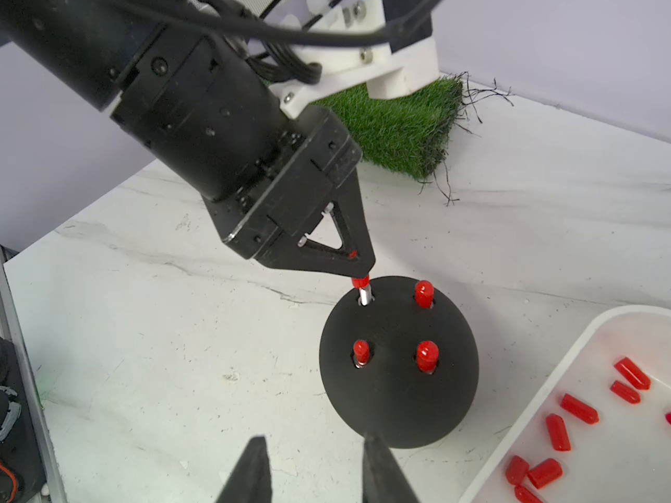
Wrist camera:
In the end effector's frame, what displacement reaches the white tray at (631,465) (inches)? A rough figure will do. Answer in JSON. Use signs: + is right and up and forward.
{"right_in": 9, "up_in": -6, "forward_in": 4}

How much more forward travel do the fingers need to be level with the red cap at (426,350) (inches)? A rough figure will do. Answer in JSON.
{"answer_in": 4}

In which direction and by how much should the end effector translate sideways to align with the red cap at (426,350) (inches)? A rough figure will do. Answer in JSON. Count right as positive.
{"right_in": 3}

